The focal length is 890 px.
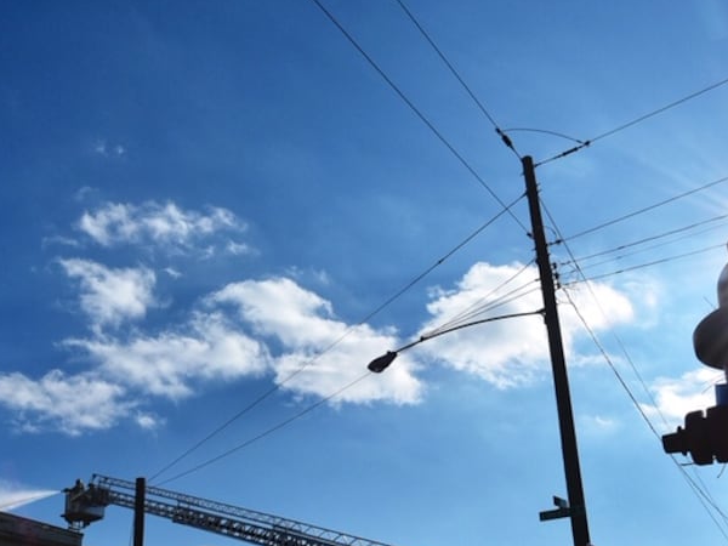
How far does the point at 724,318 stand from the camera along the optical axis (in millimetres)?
2871

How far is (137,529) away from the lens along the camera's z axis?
20.2 m

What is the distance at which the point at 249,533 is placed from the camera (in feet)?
123

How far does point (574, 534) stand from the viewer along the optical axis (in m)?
13.1

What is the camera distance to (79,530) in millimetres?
41968
